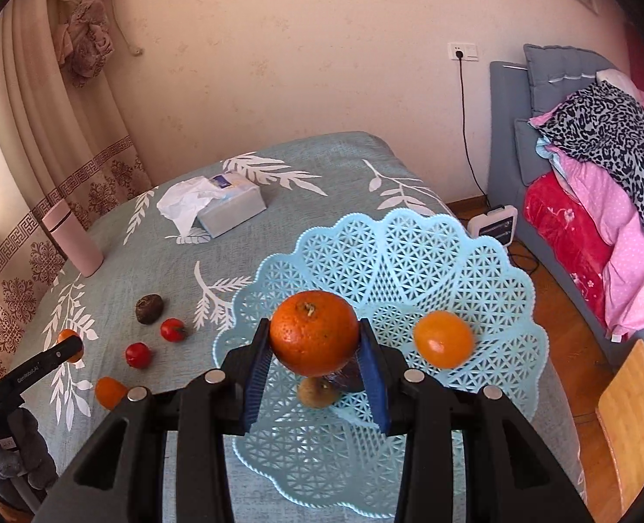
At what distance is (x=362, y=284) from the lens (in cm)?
23.3

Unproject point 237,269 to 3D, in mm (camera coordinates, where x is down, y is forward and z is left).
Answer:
(9, 302, 98)

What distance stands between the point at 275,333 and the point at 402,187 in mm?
303

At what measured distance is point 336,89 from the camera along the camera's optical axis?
918 millimetres

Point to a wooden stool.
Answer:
[631,417]

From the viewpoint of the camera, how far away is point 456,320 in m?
0.16

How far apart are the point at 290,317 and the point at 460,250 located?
0.15m

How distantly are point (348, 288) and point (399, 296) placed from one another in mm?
46

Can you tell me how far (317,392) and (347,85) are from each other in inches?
43.34

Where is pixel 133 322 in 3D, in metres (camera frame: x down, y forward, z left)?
(0.079, 0.275, 0.242)

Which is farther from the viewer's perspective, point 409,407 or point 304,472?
point 304,472

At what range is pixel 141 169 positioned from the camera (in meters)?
0.92

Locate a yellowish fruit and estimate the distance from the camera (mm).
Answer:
(315, 392), 162 mm

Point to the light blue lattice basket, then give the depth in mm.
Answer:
(401, 253), 221 mm

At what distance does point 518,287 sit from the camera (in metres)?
0.14

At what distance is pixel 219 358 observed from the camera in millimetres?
166

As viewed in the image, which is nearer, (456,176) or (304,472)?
(304,472)

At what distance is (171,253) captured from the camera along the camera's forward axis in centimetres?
35.4

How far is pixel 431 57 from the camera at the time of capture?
839mm
